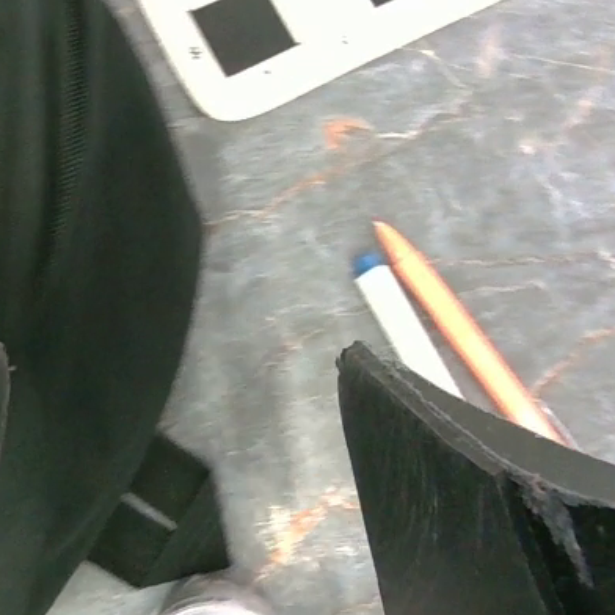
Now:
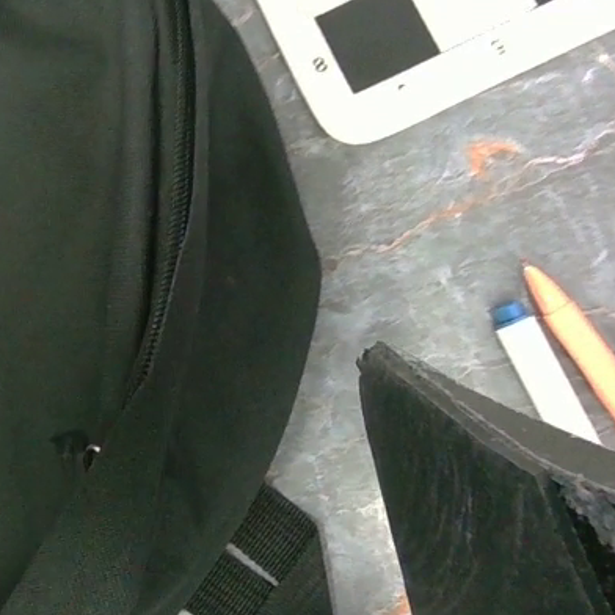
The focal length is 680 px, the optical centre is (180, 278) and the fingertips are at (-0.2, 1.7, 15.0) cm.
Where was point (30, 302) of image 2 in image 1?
out of view
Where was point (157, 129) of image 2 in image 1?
[51, 105]
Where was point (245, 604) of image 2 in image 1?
[146, 550]
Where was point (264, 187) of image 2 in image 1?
[150, 163]
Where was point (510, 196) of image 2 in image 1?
[361, 166]
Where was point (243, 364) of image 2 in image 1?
[137, 325]
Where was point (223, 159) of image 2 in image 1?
[113, 135]
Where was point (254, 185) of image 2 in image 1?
[142, 161]
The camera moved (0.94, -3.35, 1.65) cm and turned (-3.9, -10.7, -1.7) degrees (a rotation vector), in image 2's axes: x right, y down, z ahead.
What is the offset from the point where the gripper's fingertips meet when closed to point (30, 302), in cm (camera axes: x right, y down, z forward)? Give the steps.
Same point in image 1: out of view, so can't triangulate
Estimated depth ≈ 22.6 cm
Right of the camera = (x - centre x) × depth / focal length = (30 - 180) × 22.6 / 680 = -5.0 cm
Down from the camera = (y - centre y) × depth / focal length = (302 - 278) × 22.6 / 680 = 0.8 cm
Offset = (right, down, depth) - fingertips = (-5.0, 0.8, 22.6) - (-0.2, 1.7, 15.0) = (-4.8, -0.9, 7.6) cm
Is that point where the fingertips would close? no
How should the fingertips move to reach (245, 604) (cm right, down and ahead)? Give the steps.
Same point in image 1: (146, 550)
Lens distortion: small
Without the rotation = (146, 550) rotated by (3.9, 10.7, 1.7) degrees = (266, 500)
Shift in y = 500 - 604 = -104 px
Pixels from centre = 500 - 278 = 222 px
Depth = (focal length × move down - pixels from centre × move ahead) / shift = (680 × (-3.35) - 222 × 1.65) / (-104) = (-2278 - 366.3) / (-104) = -2644.3 / (-104) = 25.4 cm
Right of the camera = (x - centre x) × depth / focal length = (245 - 180) × 25.4 / 680 = 2.4 cm
Down from the camera = (y - centre y) × depth / focal length = (604 - 278) × 25.4 / 680 = 12.2 cm
Offset = (right, down, depth) - fingertips = (2.4, 12.2, 25.4) - (-0.2, 1.7, 15.0) = (2.6, 10.5, 10.4) cm
Is that point where the fingertips would close? no
